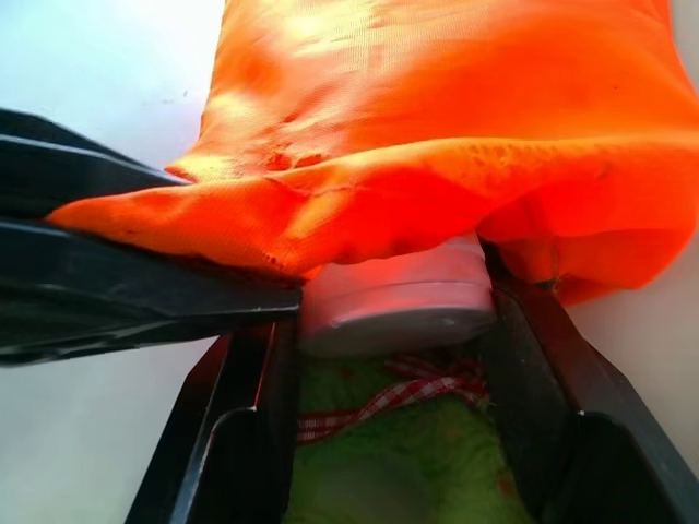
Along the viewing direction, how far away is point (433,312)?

7.0 centimeters

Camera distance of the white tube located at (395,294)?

6.8 centimeters

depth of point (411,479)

7.9 centimeters

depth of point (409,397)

8.4 centimeters

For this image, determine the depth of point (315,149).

7.0 centimeters

